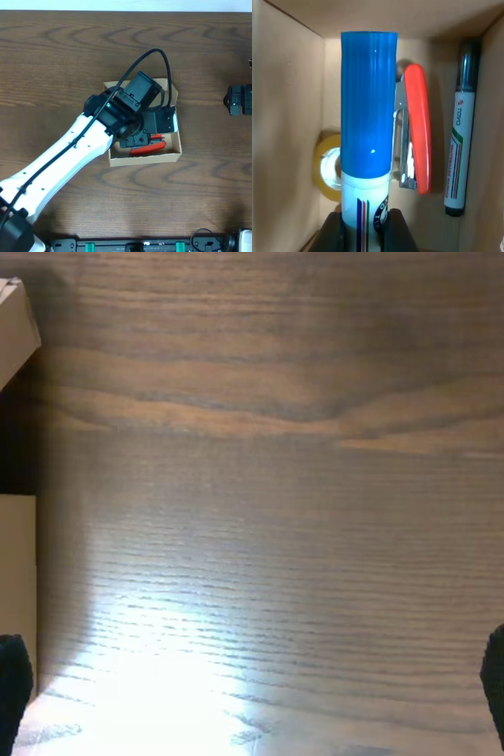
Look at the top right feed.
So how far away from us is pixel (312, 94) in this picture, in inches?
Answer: about 8.7 inches
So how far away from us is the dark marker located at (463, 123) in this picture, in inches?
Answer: about 8.4 inches
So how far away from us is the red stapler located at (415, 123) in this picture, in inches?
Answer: about 8.3 inches
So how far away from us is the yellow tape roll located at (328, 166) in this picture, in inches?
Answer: about 9.0 inches
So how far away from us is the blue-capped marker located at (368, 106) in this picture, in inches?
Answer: about 2.9 inches
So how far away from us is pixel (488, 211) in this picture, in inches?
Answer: about 6.6 inches
